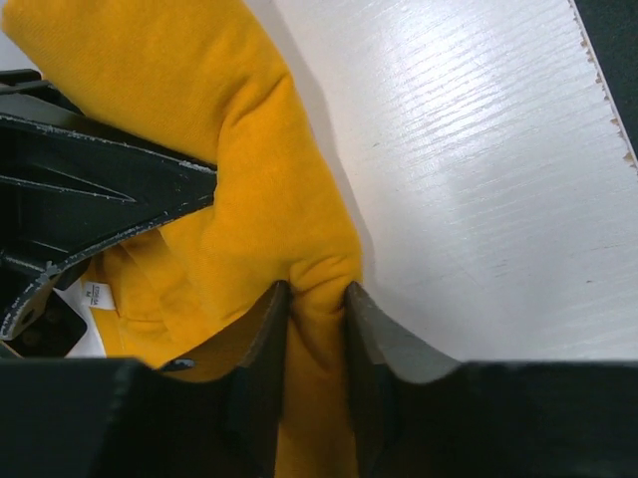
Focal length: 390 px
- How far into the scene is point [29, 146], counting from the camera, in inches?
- 5.0 in
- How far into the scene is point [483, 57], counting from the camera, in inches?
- 4.6 in
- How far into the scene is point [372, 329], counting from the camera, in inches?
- 3.8 in
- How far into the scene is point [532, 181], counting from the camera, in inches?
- 4.7 in
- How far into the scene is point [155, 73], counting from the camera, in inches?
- 4.5 in
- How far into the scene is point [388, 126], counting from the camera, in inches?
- 5.2 in
